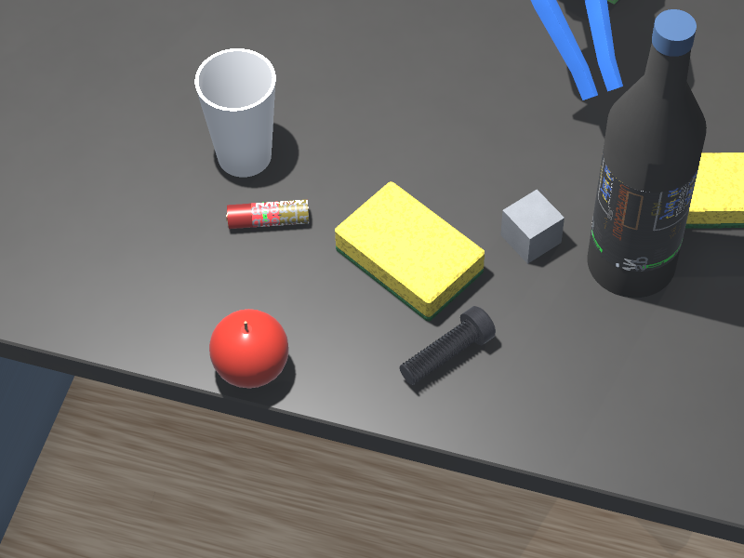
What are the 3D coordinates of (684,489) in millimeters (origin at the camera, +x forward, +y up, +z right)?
(1428, -166, 246)

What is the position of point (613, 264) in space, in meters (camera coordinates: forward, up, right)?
(1.498, 0.012, 0.200)

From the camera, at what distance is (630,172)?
4.569 ft

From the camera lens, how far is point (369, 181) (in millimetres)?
1600

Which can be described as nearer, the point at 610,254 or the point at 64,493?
the point at 610,254

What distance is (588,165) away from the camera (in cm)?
160.7

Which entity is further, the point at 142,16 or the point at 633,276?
the point at 142,16

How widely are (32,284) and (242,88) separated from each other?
0.248 metres

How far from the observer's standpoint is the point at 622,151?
4.530 ft

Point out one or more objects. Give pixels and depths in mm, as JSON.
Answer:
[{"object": "bottle", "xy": [648, 168], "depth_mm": 1380}, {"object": "cup", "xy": [238, 126], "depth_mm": 1533}]

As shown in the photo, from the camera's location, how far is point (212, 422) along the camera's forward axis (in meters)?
2.384

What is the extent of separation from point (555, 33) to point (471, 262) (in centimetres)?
20.2

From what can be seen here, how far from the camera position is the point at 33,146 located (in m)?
1.628

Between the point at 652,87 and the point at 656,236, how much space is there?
0.158 metres

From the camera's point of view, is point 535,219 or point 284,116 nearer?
point 535,219

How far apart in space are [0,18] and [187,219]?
0.993 feet

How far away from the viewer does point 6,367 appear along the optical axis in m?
2.168

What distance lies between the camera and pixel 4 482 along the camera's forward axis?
2.253 m
